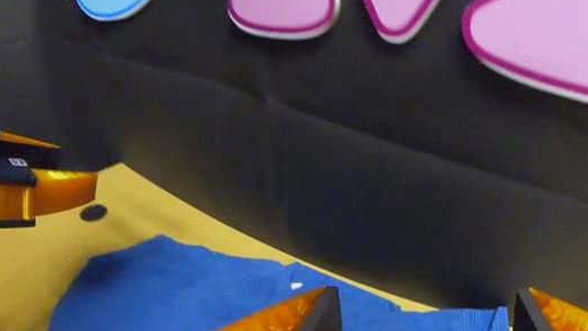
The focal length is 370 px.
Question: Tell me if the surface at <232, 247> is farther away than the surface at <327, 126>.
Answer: yes

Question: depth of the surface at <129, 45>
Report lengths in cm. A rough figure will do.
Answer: around 42 cm

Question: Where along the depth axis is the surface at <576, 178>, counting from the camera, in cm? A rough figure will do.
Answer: around 19 cm

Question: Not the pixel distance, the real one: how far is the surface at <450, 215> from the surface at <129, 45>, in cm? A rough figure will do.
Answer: around 44 cm

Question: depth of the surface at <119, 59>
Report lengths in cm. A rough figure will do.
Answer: around 46 cm

